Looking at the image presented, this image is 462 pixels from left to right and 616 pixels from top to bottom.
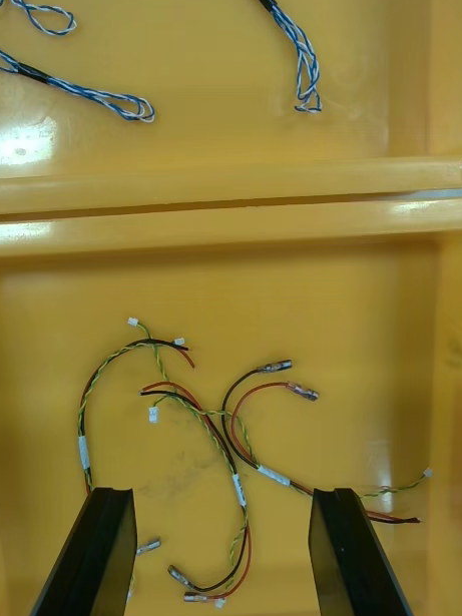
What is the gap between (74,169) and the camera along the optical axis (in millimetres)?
228

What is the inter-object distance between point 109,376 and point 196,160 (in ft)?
0.468

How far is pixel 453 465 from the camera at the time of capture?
247 mm

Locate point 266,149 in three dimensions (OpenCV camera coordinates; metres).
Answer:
(0.021, -0.093, 0.231)

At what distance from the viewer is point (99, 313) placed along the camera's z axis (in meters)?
0.243

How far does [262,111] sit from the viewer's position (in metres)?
0.228

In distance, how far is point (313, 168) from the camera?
0.567 feet

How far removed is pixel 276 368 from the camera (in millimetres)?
252

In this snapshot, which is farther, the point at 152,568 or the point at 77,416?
the point at 152,568

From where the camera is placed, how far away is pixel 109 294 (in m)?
0.241

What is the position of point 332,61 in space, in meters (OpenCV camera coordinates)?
(0.058, -0.141, 0.225)

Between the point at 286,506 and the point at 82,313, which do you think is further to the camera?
the point at 286,506

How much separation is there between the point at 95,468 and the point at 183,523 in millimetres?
71

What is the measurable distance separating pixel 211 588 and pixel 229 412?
13.4 cm

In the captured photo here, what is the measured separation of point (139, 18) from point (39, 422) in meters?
0.249

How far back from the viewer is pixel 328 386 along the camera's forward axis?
0.257m

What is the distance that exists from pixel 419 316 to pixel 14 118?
27.1 centimetres

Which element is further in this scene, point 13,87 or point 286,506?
point 286,506

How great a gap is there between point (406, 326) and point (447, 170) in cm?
10.8

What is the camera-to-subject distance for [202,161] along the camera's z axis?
231 mm

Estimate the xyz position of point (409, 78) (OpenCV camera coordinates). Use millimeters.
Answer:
(103, -133, 228)
